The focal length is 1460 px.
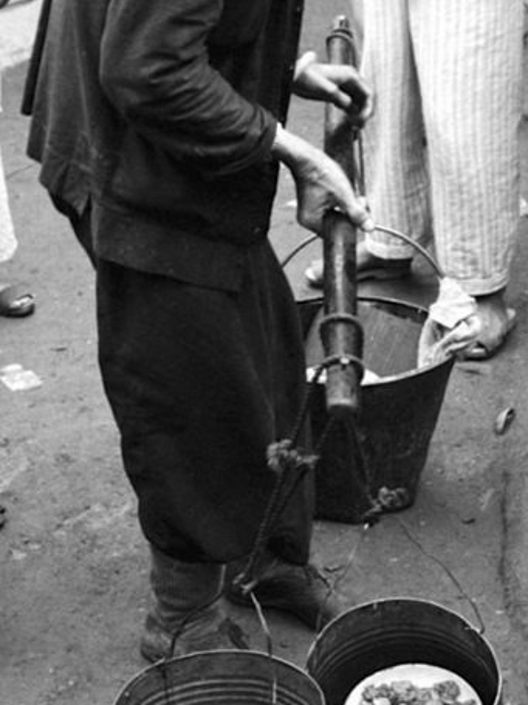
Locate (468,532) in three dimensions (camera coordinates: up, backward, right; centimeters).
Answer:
(-50, -412, 57)

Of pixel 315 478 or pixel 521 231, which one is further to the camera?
pixel 521 231

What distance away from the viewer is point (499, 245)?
4923mm

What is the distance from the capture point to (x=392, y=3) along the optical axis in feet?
16.2

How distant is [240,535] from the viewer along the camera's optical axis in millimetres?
3252

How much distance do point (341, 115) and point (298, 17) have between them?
38cm

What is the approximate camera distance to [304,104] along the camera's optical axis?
823cm

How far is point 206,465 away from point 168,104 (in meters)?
0.88

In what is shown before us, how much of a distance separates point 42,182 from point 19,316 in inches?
101

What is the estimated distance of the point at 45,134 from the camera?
309 cm

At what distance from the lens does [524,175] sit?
6.68m

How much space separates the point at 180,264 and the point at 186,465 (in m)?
0.48

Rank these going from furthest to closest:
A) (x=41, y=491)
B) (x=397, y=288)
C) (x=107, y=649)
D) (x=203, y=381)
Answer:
(x=397, y=288), (x=41, y=491), (x=107, y=649), (x=203, y=381)

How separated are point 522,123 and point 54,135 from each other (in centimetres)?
465

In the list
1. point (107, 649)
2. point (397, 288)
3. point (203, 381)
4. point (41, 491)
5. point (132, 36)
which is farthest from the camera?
point (397, 288)

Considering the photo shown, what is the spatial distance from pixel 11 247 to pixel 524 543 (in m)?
2.66

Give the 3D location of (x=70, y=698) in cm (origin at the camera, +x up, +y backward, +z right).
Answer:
(-82, -355, -46)

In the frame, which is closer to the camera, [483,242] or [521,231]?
[483,242]

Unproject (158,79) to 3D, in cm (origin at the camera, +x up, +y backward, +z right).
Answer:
(49, -261, -19)

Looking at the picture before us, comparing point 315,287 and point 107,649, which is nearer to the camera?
point 107,649

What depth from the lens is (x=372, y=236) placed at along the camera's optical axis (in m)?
5.46

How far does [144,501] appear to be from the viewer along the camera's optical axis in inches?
128

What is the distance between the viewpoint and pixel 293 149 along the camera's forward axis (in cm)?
281
